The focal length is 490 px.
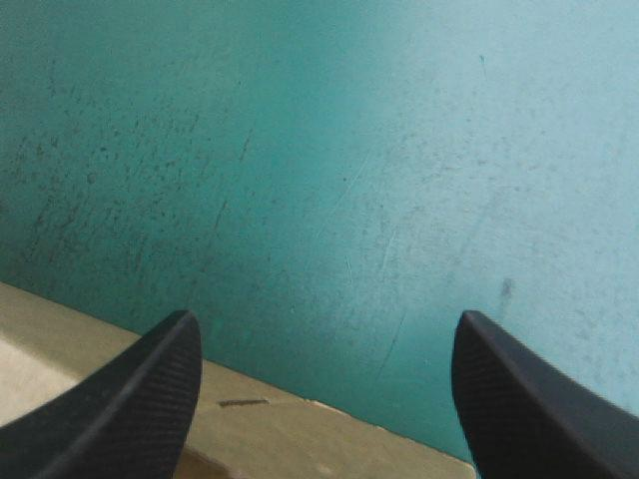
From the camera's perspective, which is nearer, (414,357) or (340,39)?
(414,357)

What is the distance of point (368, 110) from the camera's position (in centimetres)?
33.6

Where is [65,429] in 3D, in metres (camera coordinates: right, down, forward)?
(-0.036, 0.030, 0.071)

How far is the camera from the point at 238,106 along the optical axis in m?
0.364

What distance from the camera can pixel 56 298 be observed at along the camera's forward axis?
371 mm

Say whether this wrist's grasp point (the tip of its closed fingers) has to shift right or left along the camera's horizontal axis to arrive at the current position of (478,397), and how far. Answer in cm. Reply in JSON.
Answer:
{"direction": "right", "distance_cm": 3.2}

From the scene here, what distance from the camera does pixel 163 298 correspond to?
348 mm

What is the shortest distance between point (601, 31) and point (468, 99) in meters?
0.087

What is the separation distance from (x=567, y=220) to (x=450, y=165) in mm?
74

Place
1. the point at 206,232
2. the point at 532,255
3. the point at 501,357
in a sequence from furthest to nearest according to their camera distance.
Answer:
the point at 206,232 → the point at 532,255 → the point at 501,357

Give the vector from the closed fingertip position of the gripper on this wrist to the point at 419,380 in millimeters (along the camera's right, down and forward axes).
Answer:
(58, 65, 169)

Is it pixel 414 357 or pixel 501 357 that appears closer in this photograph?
pixel 501 357

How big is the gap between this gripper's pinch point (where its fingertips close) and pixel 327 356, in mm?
194

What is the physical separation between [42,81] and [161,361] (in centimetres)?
40.7

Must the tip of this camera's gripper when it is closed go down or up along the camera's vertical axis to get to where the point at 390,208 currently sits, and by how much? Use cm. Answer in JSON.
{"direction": "up", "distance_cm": 3.7}

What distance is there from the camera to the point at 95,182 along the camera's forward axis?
384mm

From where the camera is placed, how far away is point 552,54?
31.0 centimetres

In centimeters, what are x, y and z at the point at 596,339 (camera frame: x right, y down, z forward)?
(15.2, 6.7, 27.2)

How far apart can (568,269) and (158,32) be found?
0.343 meters

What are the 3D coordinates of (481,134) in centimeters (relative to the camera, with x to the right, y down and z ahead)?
(10.3, -5.2, 31.2)

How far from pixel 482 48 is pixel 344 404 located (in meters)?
0.242

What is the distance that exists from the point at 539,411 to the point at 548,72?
281 millimetres

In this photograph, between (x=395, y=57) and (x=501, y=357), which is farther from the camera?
(x=395, y=57)

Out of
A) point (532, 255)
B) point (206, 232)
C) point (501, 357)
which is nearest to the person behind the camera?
point (501, 357)

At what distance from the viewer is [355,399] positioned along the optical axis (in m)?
0.299

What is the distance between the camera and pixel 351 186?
328 millimetres

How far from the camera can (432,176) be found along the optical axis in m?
0.315
